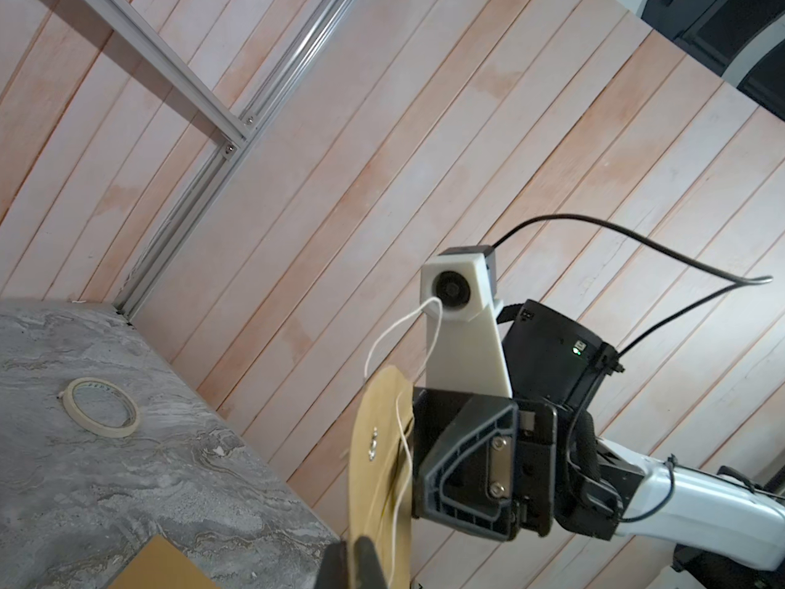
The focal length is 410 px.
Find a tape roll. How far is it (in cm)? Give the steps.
Pixel: (115, 432)
Endpoints: (69, 384), (134, 431)
Apparent span = √((134 − 69)² + (431 − 384)²) = 80 px
Physical span ≈ 9.5 cm
Distance = focal length × physical span / apparent span = 410 × 9.5 / 80 = 48.7 cm
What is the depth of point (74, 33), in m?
0.452
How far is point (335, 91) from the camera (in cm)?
74.1
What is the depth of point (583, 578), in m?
0.693
